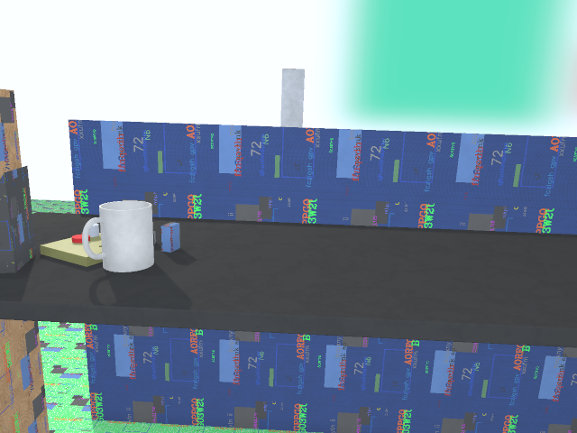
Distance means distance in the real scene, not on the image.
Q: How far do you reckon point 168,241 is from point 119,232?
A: 142 millimetres
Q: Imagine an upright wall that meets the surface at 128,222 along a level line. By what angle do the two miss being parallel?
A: 0°
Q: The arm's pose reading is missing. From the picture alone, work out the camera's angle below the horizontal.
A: 13°
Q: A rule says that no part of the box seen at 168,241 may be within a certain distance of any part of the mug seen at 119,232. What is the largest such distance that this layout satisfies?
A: 46 millimetres
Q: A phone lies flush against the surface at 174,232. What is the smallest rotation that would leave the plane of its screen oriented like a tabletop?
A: 90°
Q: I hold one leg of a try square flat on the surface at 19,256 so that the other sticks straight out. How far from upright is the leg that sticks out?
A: 90°
